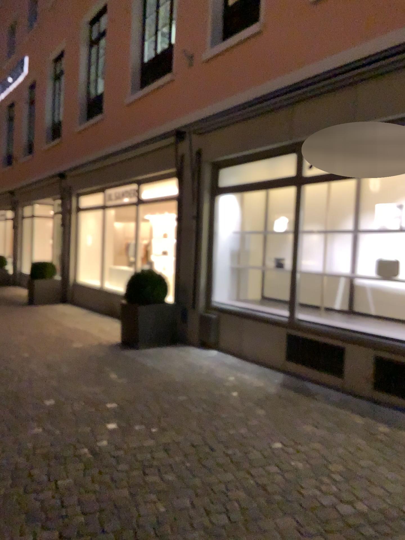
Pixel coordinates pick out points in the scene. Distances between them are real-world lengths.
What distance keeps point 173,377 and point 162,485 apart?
201 centimetres

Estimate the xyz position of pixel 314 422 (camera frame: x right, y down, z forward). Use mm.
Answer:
(870, 1220, 3518)

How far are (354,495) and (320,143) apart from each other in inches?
130

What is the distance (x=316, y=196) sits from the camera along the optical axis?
196 inches

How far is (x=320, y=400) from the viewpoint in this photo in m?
4.02

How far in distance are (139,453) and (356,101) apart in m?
3.47

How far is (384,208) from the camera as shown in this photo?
455 cm

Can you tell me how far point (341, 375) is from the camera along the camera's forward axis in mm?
4391

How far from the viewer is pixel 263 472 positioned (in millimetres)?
2730

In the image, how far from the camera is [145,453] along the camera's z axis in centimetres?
297

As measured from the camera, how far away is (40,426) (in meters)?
3.40

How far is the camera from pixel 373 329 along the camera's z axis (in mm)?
4289

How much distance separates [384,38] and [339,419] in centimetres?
317

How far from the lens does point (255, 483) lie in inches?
103

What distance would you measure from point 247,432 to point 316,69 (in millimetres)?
3368

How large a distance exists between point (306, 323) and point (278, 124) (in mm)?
2154

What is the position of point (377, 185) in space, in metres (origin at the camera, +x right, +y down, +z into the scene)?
(1.74, -0.78, 4.50)

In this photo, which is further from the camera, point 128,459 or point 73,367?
point 73,367

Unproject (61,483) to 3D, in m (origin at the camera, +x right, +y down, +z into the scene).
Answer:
(-0.80, 1.25, 2.59)
